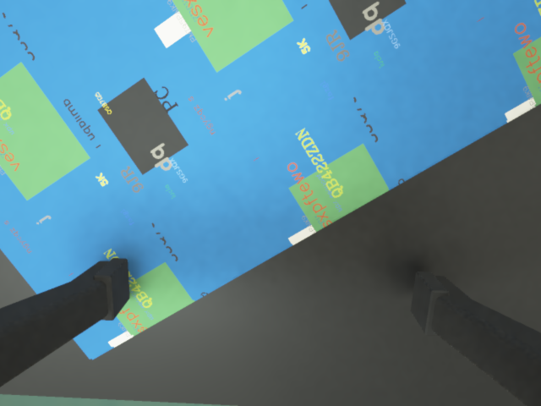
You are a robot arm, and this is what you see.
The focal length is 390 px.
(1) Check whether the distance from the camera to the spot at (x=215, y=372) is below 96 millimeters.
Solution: Nope
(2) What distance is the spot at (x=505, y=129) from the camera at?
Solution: 132 millimeters
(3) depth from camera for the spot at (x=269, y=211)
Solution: 132 millimeters
